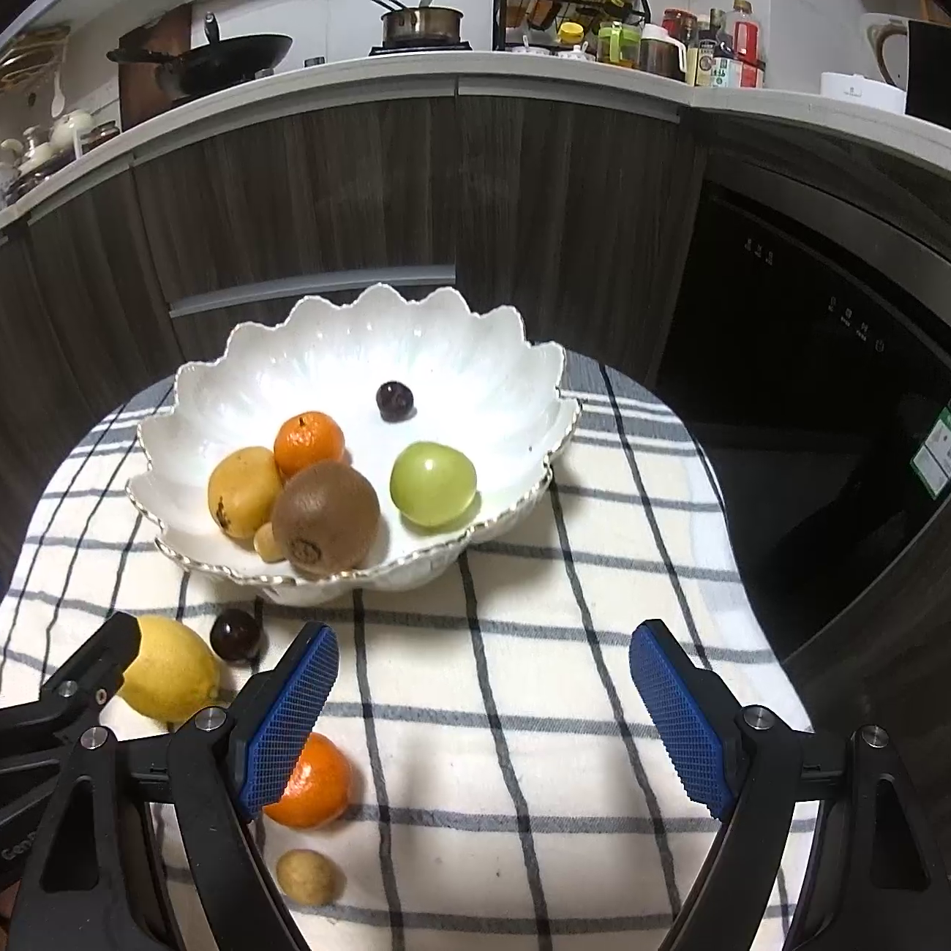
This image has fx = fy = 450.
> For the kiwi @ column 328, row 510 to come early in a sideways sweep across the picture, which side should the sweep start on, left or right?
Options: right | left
left
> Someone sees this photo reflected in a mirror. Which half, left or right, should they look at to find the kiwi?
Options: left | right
right
